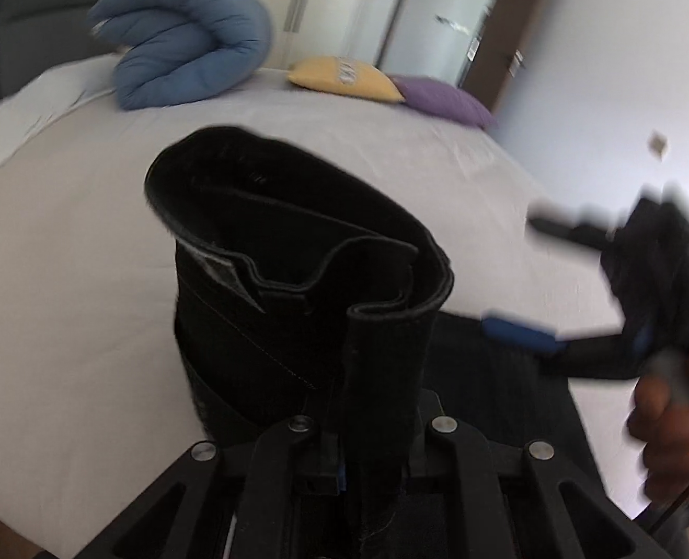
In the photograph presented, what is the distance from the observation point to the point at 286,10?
1.887 meters

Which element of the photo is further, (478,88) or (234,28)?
(478,88)

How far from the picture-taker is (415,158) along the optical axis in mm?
688

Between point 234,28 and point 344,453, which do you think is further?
point 234,28

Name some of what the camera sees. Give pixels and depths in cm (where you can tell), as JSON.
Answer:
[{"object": "white sheet", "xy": [83, 283]}, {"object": "black pants", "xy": [293, 273]}, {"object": "purple pillow", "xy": [444, 100], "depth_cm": 104.9}, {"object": "rolled blue duvet", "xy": [188, 42], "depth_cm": 69.4}, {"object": "yellow pillow", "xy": [345, 76], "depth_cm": 99.9}]

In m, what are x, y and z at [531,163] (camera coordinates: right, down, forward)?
(1.308, -0.823, 1.877)

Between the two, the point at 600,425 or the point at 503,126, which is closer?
the point at 600,425

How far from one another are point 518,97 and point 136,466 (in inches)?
111.10

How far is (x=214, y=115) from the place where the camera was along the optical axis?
27.12 inches

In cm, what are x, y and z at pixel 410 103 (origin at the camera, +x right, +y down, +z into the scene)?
(23.9, -67.0, 106.4)

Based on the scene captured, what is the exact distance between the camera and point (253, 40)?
0.744 m

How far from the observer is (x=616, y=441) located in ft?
0.855

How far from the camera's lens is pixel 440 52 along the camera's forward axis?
282.6 centimetres

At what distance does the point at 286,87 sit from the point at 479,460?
121.3cm

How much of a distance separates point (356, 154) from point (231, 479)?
0.643 m

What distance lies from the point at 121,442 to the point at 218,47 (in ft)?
3.449

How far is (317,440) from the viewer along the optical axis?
7.5cm

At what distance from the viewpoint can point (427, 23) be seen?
8.421ft
